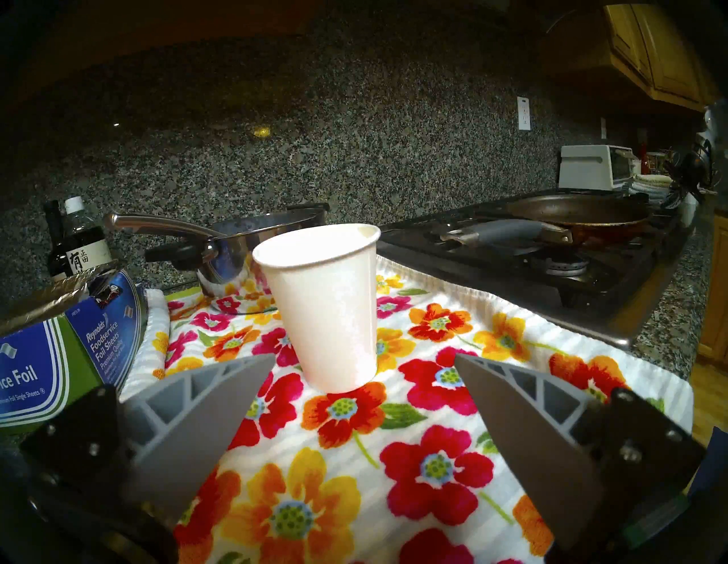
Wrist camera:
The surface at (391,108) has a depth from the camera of 25 in.
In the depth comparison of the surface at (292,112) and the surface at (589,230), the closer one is the surface at (589,230).
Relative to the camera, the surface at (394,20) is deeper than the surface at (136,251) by 4 in.
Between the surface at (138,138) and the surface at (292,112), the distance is 12 in.
